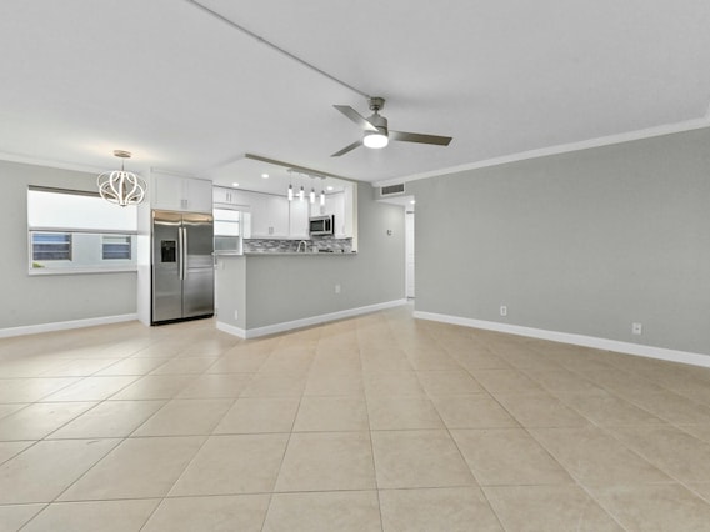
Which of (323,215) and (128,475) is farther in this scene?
(323,215)

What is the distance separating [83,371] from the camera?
3.28 meters

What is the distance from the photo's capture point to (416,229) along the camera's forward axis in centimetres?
569

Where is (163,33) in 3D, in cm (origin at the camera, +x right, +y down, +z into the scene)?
(-115, -140, 204)

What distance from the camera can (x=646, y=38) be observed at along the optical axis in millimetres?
2043

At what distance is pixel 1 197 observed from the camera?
4598mm

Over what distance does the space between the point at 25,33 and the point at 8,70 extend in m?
0.66

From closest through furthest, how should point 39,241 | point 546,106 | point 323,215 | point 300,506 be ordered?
point 300,506
point 546,106
point 39,241
point 323,215

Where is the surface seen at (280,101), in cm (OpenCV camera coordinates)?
(-64, -142, 292)

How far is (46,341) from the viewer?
440cm

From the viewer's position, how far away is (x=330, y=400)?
2.62 meters

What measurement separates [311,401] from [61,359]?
3.02m

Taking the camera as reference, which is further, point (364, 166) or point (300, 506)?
point (364, 166)

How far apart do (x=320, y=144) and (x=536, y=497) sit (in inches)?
149

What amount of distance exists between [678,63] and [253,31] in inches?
113

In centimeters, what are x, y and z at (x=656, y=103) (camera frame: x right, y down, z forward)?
(266, -143, 292)

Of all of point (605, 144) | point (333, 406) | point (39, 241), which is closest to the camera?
point (333, 406)

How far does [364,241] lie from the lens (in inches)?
246

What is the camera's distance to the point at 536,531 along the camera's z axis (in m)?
1.37

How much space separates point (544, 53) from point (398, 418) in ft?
8.68

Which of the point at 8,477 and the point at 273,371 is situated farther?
the point at 273,371

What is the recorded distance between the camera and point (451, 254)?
5267 mm

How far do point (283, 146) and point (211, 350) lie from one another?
8.51 ft
